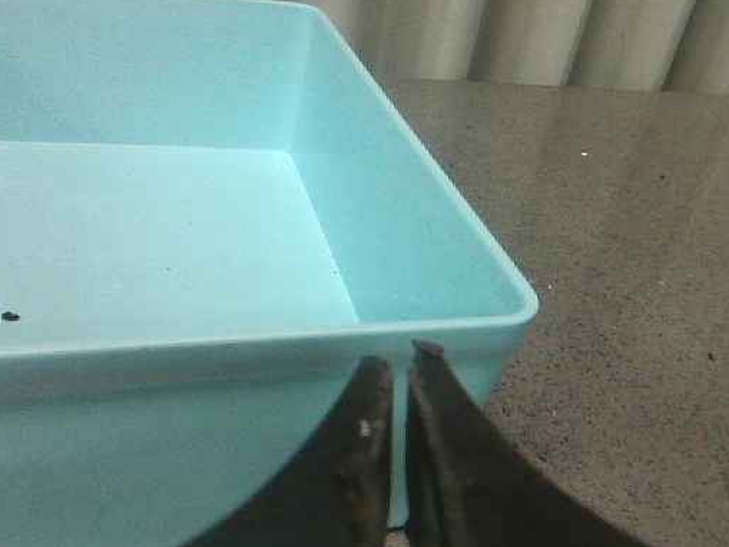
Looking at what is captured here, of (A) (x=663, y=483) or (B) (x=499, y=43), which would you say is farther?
(B) (x=499, y=43)

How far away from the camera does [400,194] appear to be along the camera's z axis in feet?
0.97

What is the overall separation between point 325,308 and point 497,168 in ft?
0.80

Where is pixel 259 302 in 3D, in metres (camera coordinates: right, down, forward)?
(-0.050, 0.014, 0.340)

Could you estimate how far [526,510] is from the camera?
0.223 feet

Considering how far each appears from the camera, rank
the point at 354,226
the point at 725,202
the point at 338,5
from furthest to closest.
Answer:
1. the point at 338,5
2. the point at 725,202
3. the point at 354,226

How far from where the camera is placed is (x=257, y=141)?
1.509 feet

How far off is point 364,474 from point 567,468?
24.4cm

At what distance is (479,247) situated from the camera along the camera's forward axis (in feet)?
0.77

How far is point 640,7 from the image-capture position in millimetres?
727

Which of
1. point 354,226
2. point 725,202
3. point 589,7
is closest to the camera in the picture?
point 354,226

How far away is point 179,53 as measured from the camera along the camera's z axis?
0.42 m

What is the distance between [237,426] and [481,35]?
1.908ft

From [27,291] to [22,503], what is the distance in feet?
0.50

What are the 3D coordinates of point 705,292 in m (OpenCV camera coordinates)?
(0.213, 0.012, 0.436)

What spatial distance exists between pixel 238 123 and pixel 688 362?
11.81 inches

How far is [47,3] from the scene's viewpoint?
1.285 feet

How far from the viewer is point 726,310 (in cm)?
42.5

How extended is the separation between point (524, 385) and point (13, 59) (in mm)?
329

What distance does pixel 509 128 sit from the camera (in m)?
0.61

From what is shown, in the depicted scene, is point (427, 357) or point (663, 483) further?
point (663, 483)

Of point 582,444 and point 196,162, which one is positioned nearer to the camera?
point 582,444

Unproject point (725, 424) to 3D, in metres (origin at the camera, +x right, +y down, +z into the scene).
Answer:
(0.173, 0.072, 0.338)
